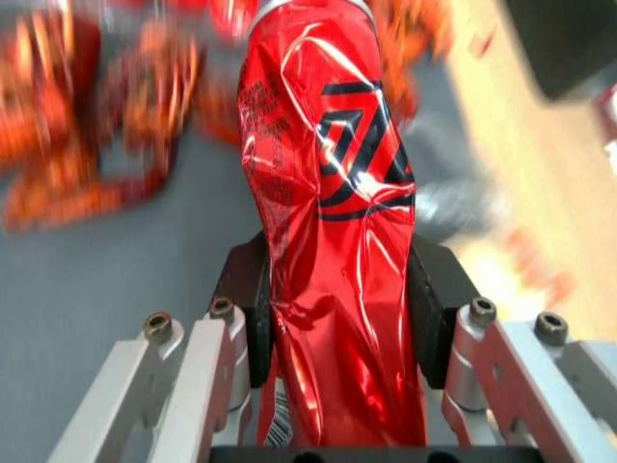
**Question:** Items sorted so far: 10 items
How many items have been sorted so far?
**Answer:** So far, 10 items have been sorted.

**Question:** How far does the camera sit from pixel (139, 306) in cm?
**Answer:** 14.8cm

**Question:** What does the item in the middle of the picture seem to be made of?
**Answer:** It seems to be made of thin, shiny metal.

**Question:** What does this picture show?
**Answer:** A robot gripper holds a crumpled red can above a grey surface, with blurry orange and red objects and a light wooden surface in the background.

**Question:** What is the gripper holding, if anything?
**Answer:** A crushed red can

